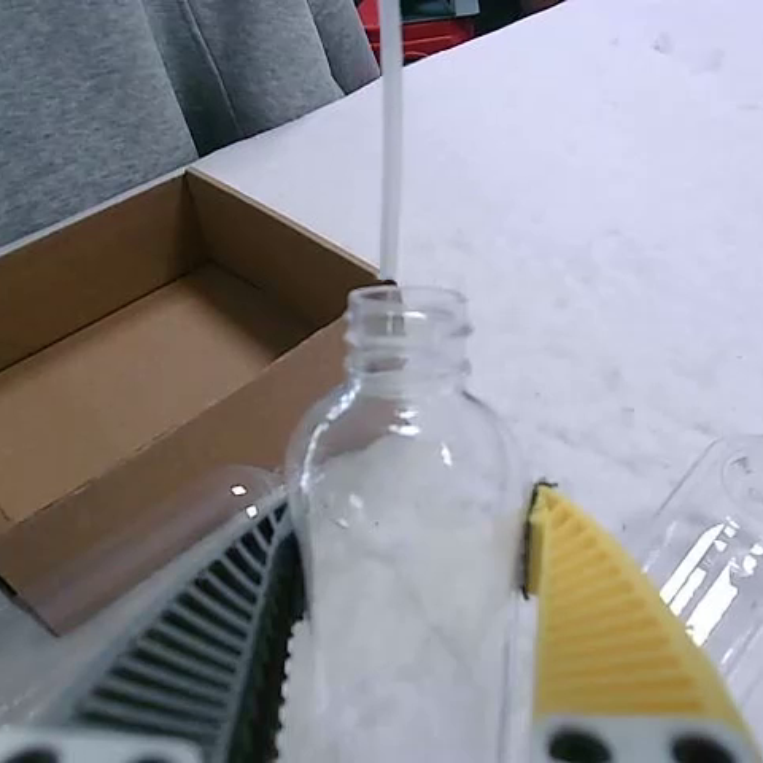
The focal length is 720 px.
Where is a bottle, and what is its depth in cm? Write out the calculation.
Position in the image: (406, 488)
Edge pixels: (296, 523), (522, 523)
Size in the image = 522 - 296 = 226 px
True size ≈ 3.8 cm
Depth = focal length * true size / size in the image = 720 * 3.8 / 226 = 12.1 cm
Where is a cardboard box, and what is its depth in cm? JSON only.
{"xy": [145, 348], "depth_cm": 37.9}
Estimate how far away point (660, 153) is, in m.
0.457
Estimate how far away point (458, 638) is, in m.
0.119
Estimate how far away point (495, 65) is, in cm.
60.4
